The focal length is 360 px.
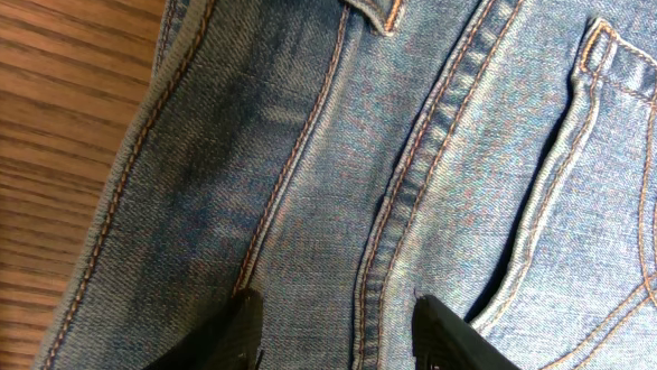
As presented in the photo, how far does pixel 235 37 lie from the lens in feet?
0.321

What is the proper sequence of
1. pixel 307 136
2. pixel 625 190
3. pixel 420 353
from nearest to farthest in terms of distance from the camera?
pixel 420 353, pixel 307 136, pixel 625 190

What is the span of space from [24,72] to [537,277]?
0.185 metres

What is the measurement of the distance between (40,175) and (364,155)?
0.348 ft

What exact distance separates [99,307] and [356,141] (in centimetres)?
8.9

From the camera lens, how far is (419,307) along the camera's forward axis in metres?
0.089

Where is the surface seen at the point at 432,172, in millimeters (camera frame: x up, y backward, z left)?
(4, -117, -34)

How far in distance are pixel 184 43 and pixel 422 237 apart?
0.092 meters

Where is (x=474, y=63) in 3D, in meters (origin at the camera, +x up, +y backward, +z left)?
(0.038, -0.110, -0.045)

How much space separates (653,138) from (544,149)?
4.6 centimetres

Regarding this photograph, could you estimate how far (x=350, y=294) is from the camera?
12.3 cm

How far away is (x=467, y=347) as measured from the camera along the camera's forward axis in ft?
0.209

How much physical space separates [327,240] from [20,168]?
0.335 feet

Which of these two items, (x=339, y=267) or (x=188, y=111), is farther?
(x=339, y=267)

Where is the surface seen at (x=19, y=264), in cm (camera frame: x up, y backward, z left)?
(-2.7, -12.9, 10.7)

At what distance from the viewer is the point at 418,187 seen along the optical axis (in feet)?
0.384

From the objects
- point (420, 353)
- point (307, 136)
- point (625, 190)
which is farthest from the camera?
point (625, 190)

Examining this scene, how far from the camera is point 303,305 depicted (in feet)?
0.397

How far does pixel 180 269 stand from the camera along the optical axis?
4.35 inches

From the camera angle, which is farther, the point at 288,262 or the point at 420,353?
the point at 288,262

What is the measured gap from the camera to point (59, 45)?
111 millimetres

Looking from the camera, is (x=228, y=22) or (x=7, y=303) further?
(x=7, y=303)

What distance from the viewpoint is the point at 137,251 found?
10.5 centimetres
